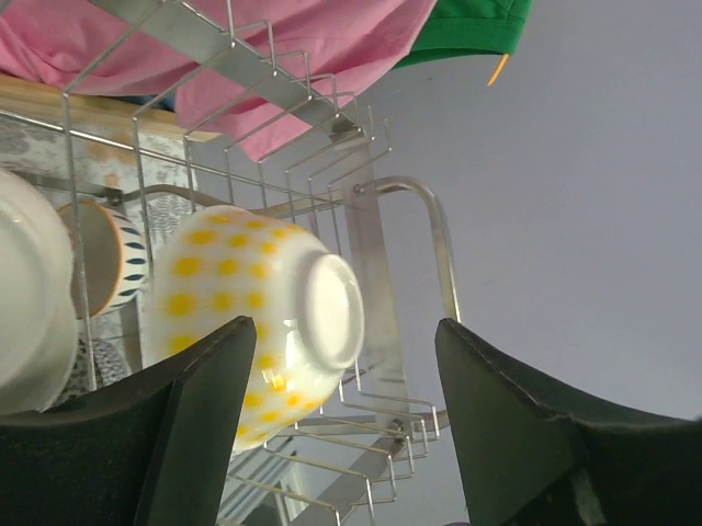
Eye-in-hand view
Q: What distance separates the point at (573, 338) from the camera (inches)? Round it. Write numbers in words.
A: Twenty-one inches
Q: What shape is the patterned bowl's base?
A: A raised round ring
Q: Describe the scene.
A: A metal wire rack holds pale dishes, including a white bowl with yellow markings and a smaller piece with dark blue marks. Pink and green fabric is near the rack, with a plain greyish wall beside it. Two dark gripper fingers reach in towards the dishes.
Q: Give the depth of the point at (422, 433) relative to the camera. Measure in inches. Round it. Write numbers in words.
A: Twelve inches
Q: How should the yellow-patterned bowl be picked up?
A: Grip it gently but securely and ease it clear of the wires, as it looks smooth and breakable.
